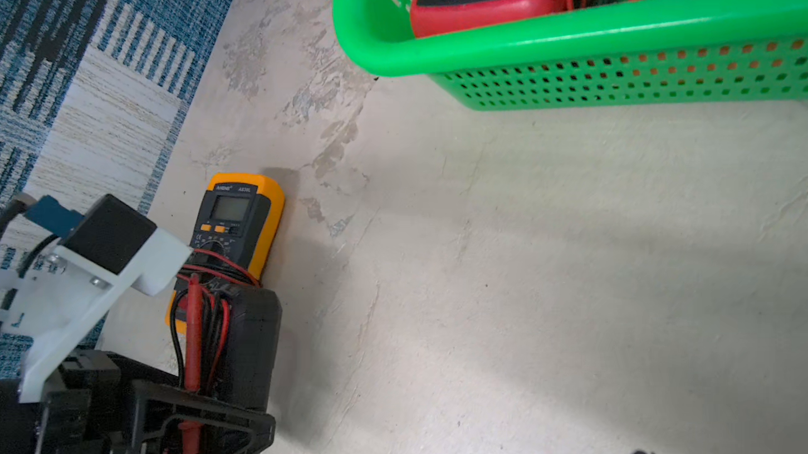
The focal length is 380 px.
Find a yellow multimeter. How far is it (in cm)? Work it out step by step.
Location: (243, 203)
Endpoints: (225, 256), (253, 174)
Span in pixels = √((253 − 225)² + (256 − 174)²) = 87 px
Real span ≈ 7.5 cm
Distance = focal length × real span ÷ span in pixels = 380 × 7.5 ÷ 87 = 32.8 cm
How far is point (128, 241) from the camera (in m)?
0.178
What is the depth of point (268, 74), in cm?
43.6
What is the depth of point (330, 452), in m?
0.269
